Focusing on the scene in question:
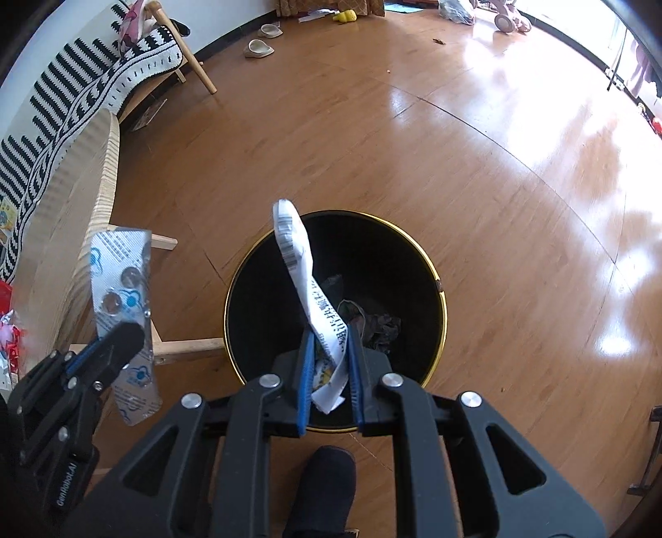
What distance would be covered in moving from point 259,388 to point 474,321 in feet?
1.604

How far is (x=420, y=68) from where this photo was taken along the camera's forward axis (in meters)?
0.695

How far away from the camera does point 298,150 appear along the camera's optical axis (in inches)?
25.79

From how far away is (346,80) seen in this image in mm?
729

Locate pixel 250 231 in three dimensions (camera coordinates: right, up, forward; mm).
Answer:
(-205, 97, 606)

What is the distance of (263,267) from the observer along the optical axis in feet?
1.040

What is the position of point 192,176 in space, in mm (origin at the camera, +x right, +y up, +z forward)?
(-476, 320, 727)

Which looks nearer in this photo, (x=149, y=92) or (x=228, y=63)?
(x=149, y=92)

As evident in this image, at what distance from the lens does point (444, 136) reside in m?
0.582

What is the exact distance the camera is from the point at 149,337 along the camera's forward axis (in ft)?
0.354

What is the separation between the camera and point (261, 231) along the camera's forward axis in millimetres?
598

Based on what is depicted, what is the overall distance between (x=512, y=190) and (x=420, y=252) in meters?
0.477

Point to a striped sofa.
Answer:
[83,86]

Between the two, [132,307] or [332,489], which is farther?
[332,489]

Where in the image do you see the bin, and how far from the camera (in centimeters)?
(269,310), 36.2 centimeters

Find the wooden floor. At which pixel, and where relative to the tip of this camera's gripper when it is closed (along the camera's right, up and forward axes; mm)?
[496, 165], offset (433, 316, 399)

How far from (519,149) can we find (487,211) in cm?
28.5

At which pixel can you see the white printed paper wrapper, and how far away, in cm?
(304, 282), 11.9 cm

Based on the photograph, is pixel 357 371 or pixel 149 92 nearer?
pixel 357 371

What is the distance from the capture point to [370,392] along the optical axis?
0.073 meters

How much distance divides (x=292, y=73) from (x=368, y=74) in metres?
0.328
